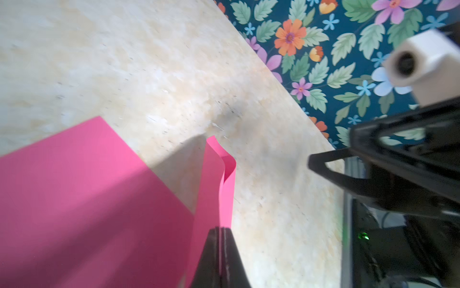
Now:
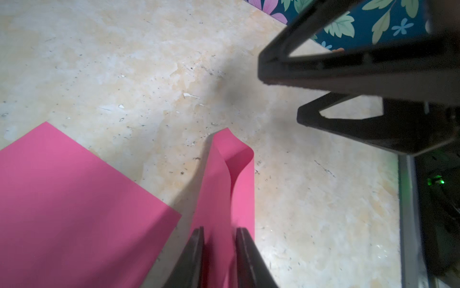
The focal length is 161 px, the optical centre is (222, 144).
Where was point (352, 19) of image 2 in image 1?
[326, 101]
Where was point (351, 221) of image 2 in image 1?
[315, 257]
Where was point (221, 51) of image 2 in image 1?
[240, 94]
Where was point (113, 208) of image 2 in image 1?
[156, 214]
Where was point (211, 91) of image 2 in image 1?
[232, 127]
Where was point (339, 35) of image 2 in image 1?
[315, 108]
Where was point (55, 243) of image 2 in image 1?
[106, 238]
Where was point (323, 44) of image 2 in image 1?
[303, 109]
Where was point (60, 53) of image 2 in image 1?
[113, 50]
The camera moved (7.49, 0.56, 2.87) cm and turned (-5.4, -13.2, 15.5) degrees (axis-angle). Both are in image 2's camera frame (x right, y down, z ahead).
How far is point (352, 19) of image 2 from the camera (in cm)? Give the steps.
Match in image 1: (326, 101)
Lens distortion: small, but non-square pixels can throw off triangulation
Depth ≈ 38.2 cm
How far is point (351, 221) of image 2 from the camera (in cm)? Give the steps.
Match in image 1: (315, 257)
Lens distortion: small, but non-square pixels can throw off triangulation
Depth ≈ 16.2 cm
